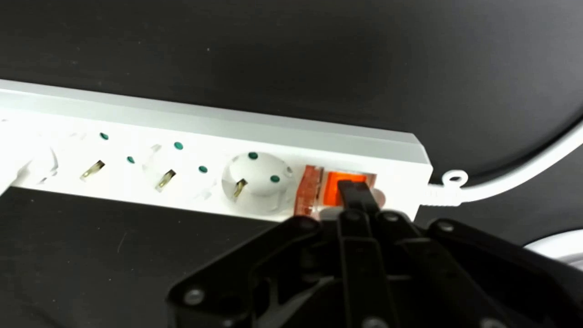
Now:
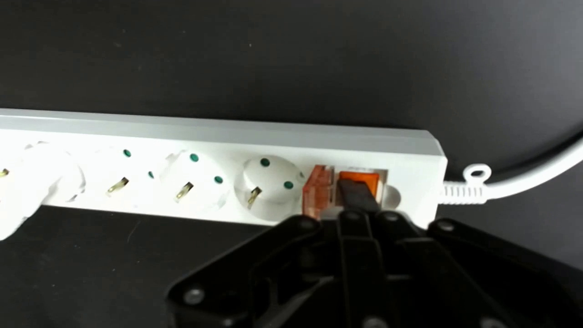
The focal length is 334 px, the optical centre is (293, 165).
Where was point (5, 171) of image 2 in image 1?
out of view
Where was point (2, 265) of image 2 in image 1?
out of view
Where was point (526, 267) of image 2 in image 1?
on the gripper
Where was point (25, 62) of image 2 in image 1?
out of view
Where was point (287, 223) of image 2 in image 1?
on the gripper
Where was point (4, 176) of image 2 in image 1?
out of view
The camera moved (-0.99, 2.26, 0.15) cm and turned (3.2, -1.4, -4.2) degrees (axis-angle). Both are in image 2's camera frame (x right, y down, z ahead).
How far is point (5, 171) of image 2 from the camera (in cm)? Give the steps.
In image 1: out of view, so can't triangulate
Depth ≈ 19.8 cm
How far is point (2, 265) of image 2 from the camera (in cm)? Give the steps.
In image 1: out of view, so can't triangulate
Depth ≈ 29.5 cm
